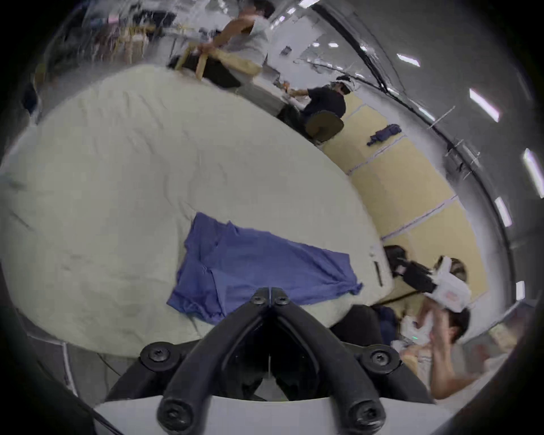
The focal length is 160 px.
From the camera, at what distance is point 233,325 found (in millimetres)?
66

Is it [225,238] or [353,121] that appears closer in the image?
[225,238]

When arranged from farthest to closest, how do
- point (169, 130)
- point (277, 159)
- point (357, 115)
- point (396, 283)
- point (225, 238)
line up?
point (357, 115), point (396, 283), point (277, 159), point (169, 130), point (225, 238)

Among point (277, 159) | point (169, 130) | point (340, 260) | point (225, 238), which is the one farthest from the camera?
point (277, 159)

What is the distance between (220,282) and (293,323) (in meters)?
0.190

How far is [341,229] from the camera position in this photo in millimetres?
685

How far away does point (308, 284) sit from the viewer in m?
0.368

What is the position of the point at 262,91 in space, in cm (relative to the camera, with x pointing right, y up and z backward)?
(-11.6, 147.4, -148.8)

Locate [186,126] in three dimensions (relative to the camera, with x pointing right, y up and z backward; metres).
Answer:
(-0.244, 0.263, -0.369)

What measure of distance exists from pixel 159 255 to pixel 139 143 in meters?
0.255

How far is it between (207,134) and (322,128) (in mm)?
1421

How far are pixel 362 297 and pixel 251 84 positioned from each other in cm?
211.8

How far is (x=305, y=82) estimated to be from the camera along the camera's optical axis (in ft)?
16.111

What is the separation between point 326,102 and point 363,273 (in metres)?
1.552

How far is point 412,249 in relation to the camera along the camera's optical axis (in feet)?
3.781

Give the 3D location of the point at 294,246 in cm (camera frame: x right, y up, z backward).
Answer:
(5.1, -6.5, -36.5)

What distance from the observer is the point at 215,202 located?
324 mm

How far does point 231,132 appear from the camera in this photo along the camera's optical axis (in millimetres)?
493

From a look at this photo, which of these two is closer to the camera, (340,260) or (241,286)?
(241,286)

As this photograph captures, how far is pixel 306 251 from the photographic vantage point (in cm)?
39.4

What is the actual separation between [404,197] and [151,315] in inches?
78.07

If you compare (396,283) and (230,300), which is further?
(396,283)

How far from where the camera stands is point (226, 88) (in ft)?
3.006
